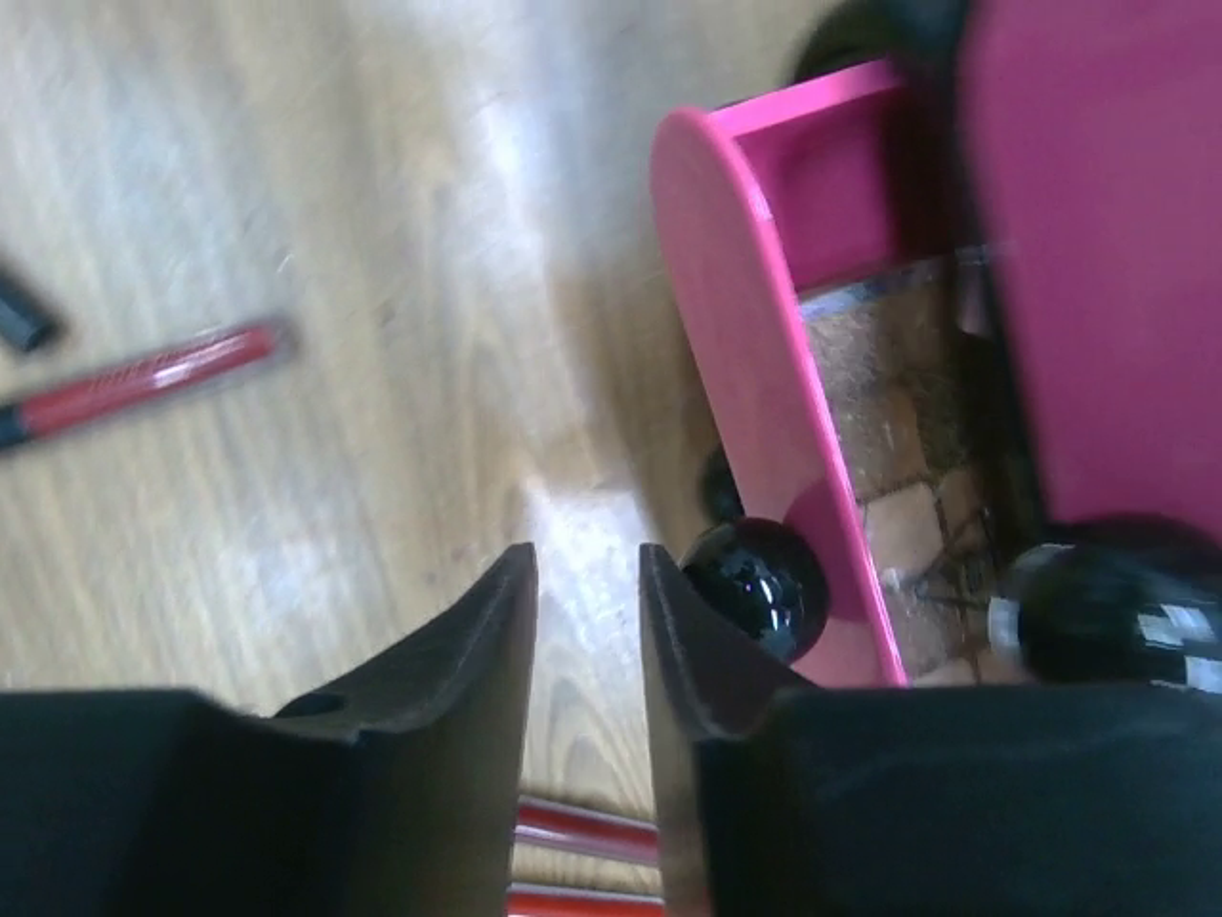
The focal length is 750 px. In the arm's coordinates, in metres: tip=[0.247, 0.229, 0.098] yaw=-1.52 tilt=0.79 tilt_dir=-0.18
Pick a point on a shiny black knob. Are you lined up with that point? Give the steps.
Shiny black knob: pixel (753, 568)
Going straight down, the gripper lands at: (531, 497)
Offset right in the image ~ 0.028 m
Offset up in the image ~ 0.001 m
Image right, in the arm's axes = (cos(yaw), sin(yaw)) = (cos(-1.52), sin(-1.52)) = (0.051, -0.999)
Image up, in the arm's axes = (-sin(yaw), cos(yaw)) = (0.999, 0.051)
Move = offset right * image right + offset up * image up = 0.028 * (0.051, -0.999) + 0.001 * (0.999, 0.051) = (0.002, -0.028) m
Target = tip + move = (0.247, 0.229) + (0.002, -0.028) = (0.249, 0.201) m
Distance to move = sqrt(0.002**2 + (-0.028)**2) = 0.028 m
Lined up (within 0.02 m)? 0.028 >= 0.02, so no
